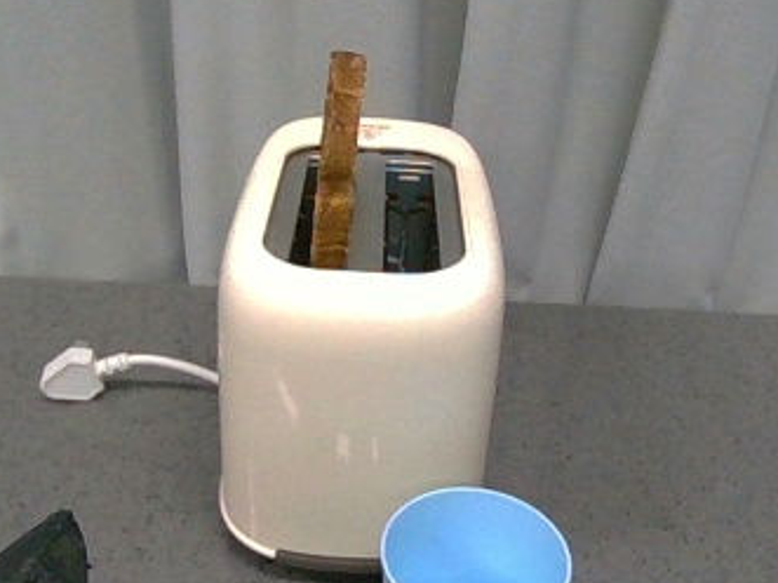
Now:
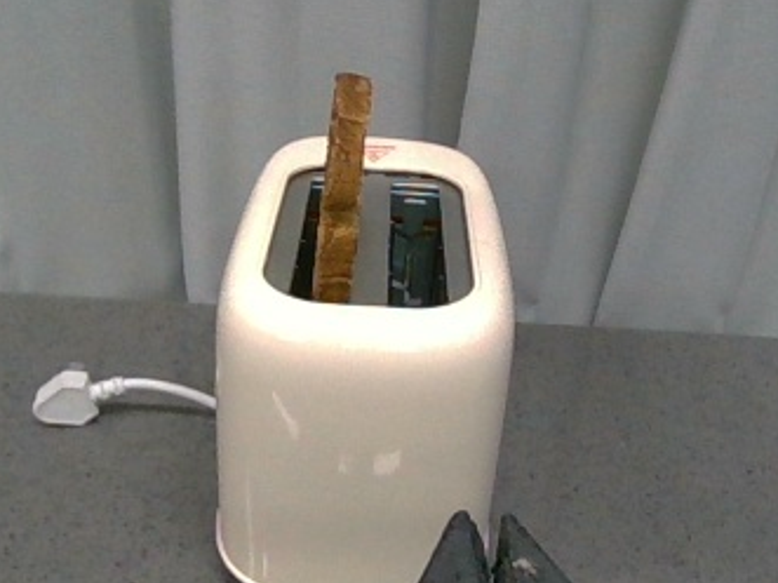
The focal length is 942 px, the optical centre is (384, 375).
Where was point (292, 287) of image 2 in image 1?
[291, 257]
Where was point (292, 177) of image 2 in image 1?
[290, 155]
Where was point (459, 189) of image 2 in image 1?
[452, 165]
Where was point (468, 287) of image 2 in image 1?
[461, 255]
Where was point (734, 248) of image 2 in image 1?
[722, 225]
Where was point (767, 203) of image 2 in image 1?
[754, 181]
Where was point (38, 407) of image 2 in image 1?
[45, 384]
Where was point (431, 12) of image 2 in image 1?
out of view
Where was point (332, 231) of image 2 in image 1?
[329, 200]
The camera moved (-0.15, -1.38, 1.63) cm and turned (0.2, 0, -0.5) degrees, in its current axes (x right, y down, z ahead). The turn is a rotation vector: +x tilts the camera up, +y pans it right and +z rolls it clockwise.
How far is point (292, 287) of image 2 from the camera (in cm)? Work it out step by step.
Same point in image 1: (291, 257)
Lens distortion: small
With the camera's turn undone = (291, 257) rotated by (-0.2, 0, 0.5) degrees = (292, 260)
Parallax in y = 260 − 287 = -27 px
Pixels from centre = 260 − 375 = -115 px
Depth = (focal length × move down − pixels from centre × move ahead) / parallax = (942 × (-1.38) − (-115) × 1.63) / (-27) = (-1299.96 − (-187.45)) / (-27) = -1112.51 / (-27) = 41.2 cm
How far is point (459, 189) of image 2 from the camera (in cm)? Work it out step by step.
Same point in image 1: (452, 165)
Lens distortion: small
With the camera's turn undone = (452, 165) rotated by (-0.2, 0, 0.5) degrees = (454, 169)
Parallax in y = 169 − 189 = -20 px
Pixels from centre = 169 − 375 = -206 px
Depth = (focal length × move down − pixels from centre × move ahead) / parallax = (942 × (-1.38) − (-206) × 1.63) / (-20) = (-1299.96 − (-335.78)) / (-20) = -964.18 / (-20) = 48.2 cm
